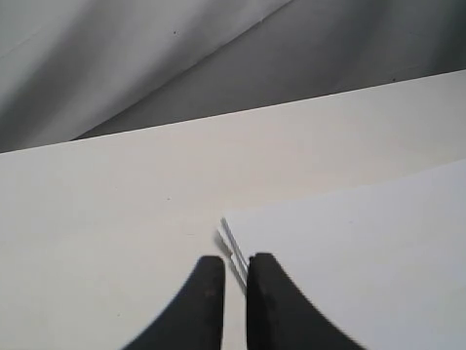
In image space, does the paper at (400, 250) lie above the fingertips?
yes
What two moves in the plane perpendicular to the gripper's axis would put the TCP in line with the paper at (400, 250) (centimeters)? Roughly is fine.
15 cm to the right, then 13 cm down
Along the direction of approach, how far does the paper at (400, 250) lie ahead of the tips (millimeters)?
273 mm
